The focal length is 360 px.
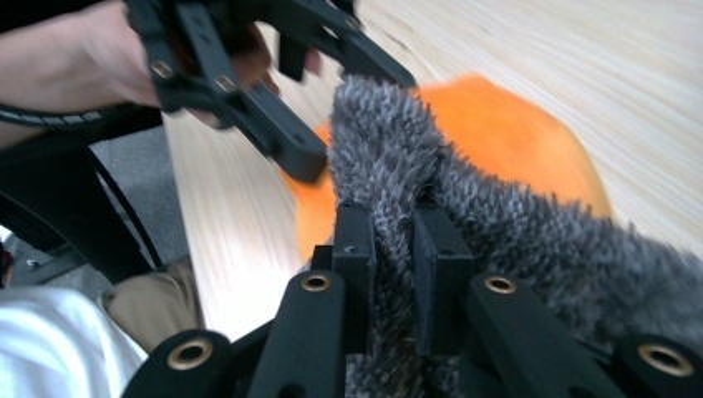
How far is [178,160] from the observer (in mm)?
337

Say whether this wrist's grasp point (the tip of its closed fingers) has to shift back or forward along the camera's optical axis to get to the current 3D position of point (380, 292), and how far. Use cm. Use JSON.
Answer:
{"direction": "back", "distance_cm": 2.6}

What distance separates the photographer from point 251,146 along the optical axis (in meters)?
0.331

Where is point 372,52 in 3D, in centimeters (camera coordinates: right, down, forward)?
(0.9, -6.4, 15.8)

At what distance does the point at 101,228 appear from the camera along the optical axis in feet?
1.460

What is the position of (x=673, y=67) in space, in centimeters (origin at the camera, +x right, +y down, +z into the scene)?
(26.6, -10.8, 29.5)

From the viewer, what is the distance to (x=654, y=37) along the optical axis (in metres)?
0.322

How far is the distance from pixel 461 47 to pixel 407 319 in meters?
0.351

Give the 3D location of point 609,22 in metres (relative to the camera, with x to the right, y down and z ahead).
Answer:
(0.252, -0.172, 0.349)

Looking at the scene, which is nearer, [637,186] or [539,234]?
[539,234]

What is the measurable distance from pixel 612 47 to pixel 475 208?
0.339 metres

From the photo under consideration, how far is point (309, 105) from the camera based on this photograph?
0.354 metres

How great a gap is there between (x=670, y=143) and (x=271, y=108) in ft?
0.916

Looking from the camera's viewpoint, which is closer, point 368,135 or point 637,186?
point 368,135

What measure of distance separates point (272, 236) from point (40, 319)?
21.1 centimetres

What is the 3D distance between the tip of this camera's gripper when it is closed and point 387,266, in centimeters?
2.7

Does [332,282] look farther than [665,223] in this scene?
No

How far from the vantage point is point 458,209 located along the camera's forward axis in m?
0.095

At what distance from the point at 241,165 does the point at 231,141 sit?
0.123 ft

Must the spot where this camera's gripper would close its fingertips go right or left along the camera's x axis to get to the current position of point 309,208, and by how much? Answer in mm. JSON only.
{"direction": "left", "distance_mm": 23}

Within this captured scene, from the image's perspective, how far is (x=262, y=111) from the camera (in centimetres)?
12.7

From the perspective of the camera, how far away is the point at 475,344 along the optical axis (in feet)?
0.214

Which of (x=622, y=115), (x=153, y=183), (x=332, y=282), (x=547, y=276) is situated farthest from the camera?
(x=153, y=183)

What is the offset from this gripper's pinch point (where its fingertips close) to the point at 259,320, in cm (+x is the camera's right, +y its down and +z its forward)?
(-6.6, 7.0, 11.3)

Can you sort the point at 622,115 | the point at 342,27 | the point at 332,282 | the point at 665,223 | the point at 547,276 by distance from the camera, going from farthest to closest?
the point at 622,115, the point at 665,223, the point at 342,27, the point at 547,276, the point at 332,282

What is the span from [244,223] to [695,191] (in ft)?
0.993

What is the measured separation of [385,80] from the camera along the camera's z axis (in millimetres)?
156
